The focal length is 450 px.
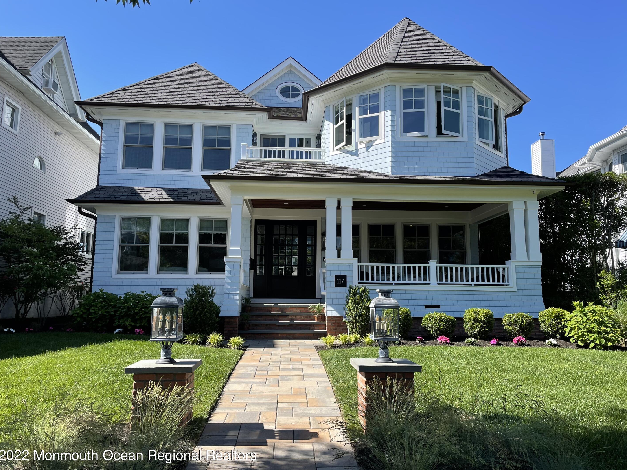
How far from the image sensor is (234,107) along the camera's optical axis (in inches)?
548

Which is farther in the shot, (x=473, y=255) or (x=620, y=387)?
(x=473, y=255)

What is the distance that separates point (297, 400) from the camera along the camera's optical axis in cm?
568

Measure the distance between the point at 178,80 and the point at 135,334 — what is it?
8.78 meters

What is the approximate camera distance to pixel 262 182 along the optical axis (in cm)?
1145

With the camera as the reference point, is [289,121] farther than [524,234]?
Yes

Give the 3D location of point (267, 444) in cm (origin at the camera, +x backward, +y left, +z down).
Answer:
(-418, 43, 194)

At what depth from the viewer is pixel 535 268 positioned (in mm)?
11752

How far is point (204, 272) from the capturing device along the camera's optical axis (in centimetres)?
1362

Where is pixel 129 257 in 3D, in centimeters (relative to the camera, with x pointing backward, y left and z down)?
(-1347, 553, 67)

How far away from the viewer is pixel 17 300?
1290 cm

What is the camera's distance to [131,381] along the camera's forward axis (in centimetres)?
620

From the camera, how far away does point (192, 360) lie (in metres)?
4.83

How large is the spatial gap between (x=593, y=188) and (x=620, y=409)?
1092 cm

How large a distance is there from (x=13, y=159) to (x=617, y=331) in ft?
56.9

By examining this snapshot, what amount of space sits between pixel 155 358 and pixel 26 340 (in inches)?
161

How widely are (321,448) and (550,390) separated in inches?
138

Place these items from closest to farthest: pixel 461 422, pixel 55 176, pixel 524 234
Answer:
1. pixel 461 422
2. pixel 524 234
3. pixel 55 176

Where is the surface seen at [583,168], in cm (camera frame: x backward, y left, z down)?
(-2155, -1310, -324)

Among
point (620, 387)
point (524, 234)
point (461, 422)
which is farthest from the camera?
point (524, 234)

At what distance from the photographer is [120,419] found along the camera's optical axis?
15.0 feet

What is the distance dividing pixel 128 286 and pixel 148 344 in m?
4.54

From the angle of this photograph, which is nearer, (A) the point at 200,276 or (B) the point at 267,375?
(B) the point at 267,375
